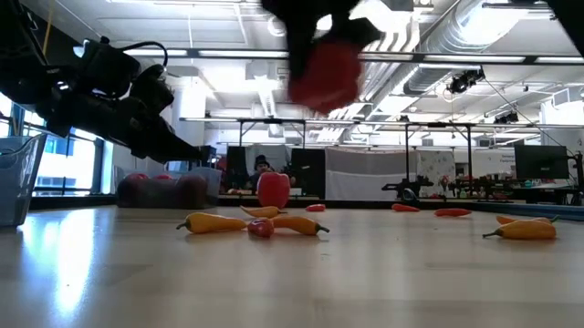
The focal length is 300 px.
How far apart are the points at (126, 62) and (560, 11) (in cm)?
58.1
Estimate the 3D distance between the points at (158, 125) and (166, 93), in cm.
6.6
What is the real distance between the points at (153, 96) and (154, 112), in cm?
3.9
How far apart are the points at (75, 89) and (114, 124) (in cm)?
14.2
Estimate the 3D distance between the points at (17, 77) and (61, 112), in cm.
6.0
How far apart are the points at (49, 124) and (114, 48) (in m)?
0.14
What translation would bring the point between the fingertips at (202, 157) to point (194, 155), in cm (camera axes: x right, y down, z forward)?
-0.9, -0.3, -0.7
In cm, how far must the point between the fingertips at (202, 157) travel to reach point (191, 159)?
1.6
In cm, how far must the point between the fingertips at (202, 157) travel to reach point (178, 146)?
3.7
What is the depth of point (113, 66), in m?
0.44
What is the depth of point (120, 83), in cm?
45.0
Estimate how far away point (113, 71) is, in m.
0.44
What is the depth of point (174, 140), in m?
0.43
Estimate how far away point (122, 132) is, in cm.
35.2
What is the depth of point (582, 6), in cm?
33.9
